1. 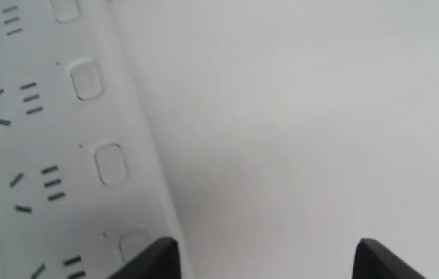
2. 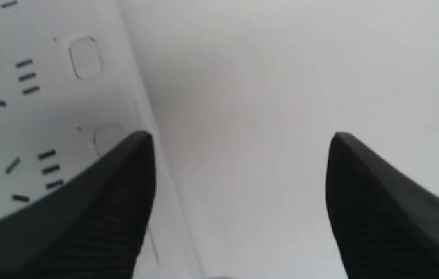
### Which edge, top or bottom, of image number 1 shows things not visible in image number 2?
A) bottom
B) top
B

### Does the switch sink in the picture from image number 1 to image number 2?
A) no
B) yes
A

